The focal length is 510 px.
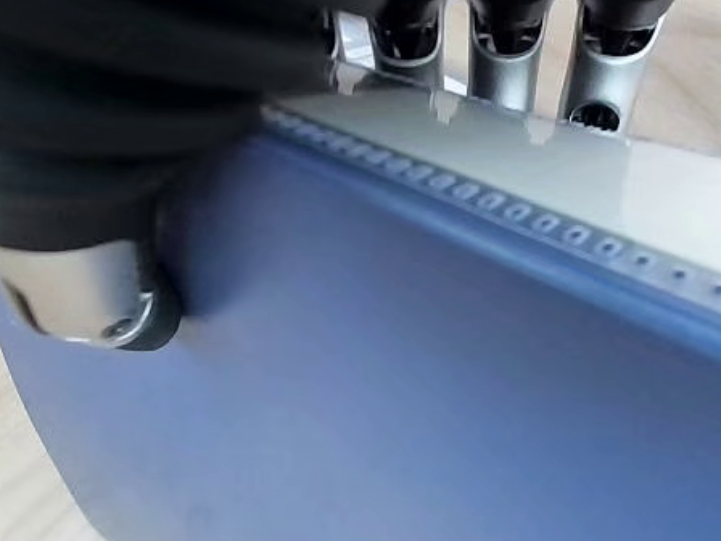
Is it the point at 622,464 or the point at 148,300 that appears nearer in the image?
the point at 622,464

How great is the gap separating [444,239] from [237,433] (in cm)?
7.4

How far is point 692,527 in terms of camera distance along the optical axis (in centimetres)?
6.3

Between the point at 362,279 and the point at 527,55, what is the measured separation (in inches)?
3.04

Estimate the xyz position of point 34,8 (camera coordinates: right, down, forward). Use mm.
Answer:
(-29, -23, 45)

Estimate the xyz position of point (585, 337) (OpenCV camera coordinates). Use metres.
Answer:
(0.027, 0.008, 0.060)

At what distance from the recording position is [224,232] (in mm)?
86

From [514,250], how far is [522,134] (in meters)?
0.021

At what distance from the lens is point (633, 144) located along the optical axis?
6.9 cm

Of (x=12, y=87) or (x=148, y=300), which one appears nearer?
(x=12, y=87)

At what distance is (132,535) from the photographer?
0.627 ft

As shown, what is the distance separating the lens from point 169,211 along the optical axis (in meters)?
0.091

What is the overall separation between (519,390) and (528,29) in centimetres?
7.4

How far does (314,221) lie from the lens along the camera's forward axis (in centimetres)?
7.4

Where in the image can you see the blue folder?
[462, 400]

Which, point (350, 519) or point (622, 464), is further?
point (350, 519)

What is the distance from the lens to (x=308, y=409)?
95 millimetres

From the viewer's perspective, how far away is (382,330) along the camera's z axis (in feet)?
0.248
